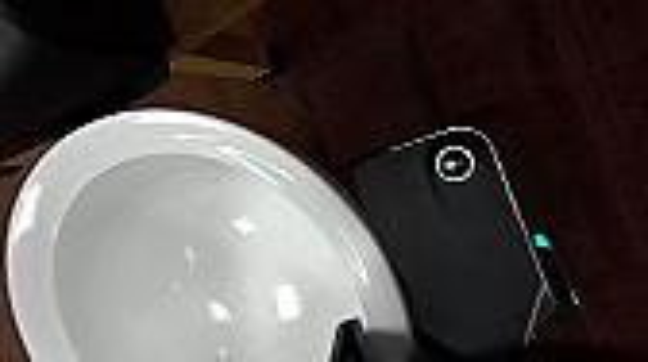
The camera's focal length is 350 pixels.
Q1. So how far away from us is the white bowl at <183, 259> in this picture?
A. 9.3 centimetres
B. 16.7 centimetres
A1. B

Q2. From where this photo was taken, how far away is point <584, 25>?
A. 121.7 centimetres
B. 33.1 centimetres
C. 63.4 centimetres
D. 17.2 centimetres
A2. C

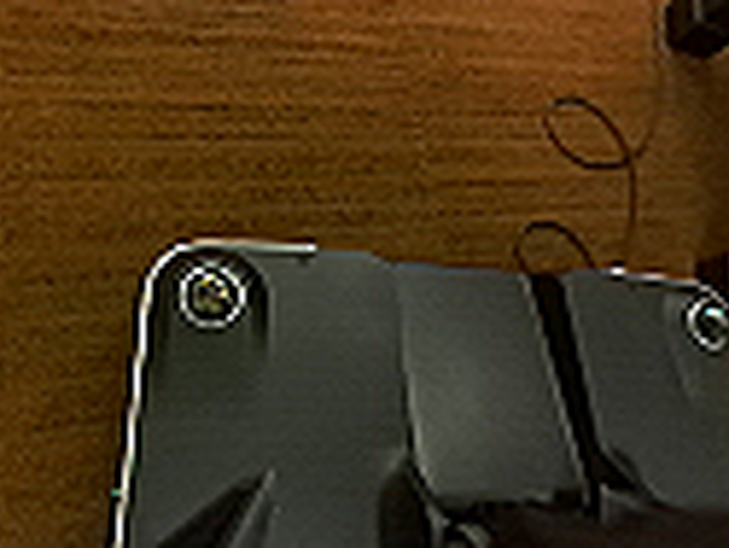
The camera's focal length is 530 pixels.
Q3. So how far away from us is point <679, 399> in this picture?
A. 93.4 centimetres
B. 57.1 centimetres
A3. B

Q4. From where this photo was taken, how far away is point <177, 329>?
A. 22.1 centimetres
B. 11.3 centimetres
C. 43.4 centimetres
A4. C

